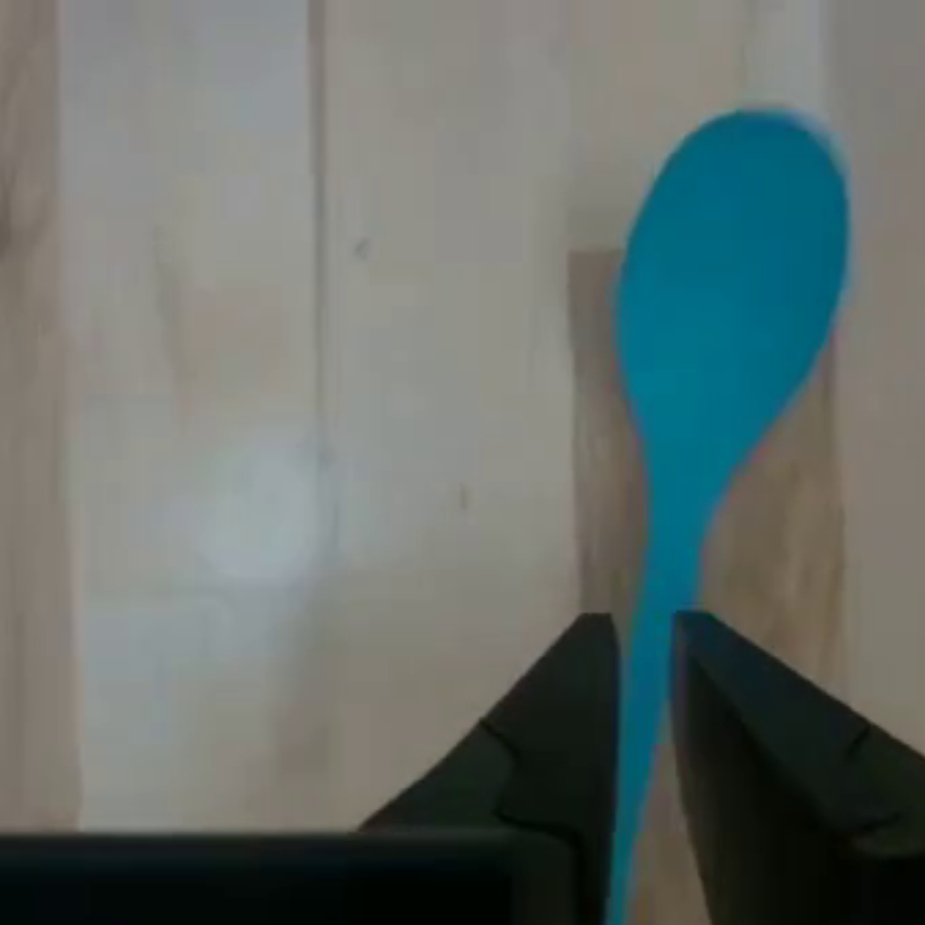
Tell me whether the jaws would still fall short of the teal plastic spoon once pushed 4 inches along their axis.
No
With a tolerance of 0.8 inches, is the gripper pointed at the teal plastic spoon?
No
